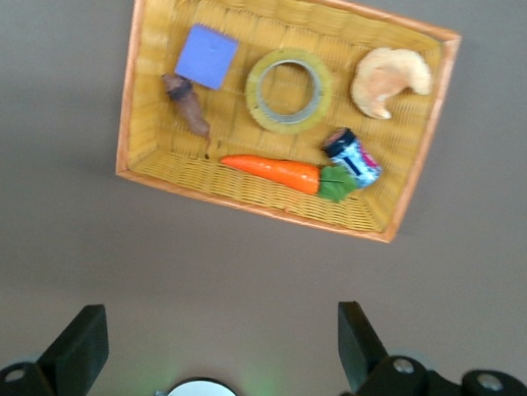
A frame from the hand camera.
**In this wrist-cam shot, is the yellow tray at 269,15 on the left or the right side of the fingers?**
right

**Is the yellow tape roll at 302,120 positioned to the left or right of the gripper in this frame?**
right

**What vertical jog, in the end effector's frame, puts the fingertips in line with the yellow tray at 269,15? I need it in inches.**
8.5 inches up

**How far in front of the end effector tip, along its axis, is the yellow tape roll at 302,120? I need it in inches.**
approx. 14.4 inches

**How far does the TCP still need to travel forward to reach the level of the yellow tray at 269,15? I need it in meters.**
approx. 0.385 meters

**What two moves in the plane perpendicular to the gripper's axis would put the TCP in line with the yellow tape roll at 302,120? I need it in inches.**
3.3 inches right, then 3.0 inches up

